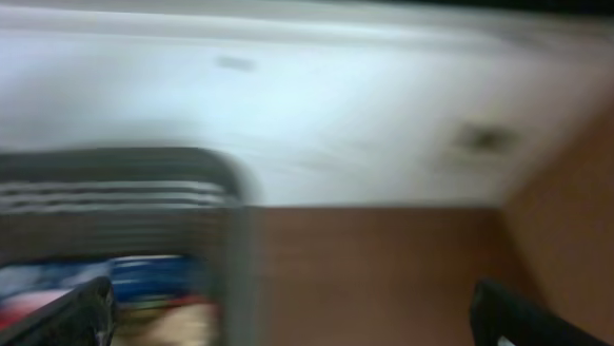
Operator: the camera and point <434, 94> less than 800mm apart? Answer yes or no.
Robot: Yes.
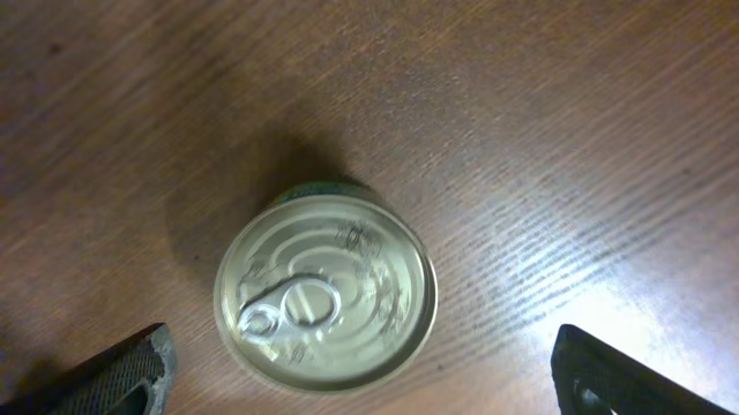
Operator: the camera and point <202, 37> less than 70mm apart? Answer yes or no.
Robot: No.
